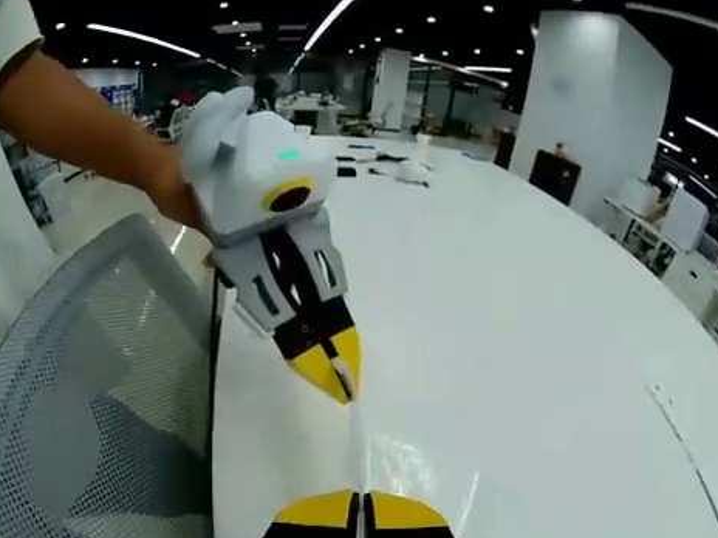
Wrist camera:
Q1. distance the bag at [387, 463] and the point at [591, 422]
In cm, please. Reply in plain English.
A1. Estimated: 25.6 cm.

Q2. Is the camera closer to the point at [605, 291] than to the bag at [387, 463]? (yes/no)
A2. No.

Q3. Which is the far one, the point at [375, 262] or the point at [372, 67]? Reply in plain English.
A3. The point at [372, 67] lies farther out.

Q4. From where the camera stands, is the point at [234, 133] or the point at [591, 422] closer? Reply in plain English.
A4. The point at [234, 133] is the nearer one.

Q5. Out of the point at [511, 275] and the point at [313, 146], which one is the farther away? Reply in plain English.
A5. Probably the point at [511, 275].

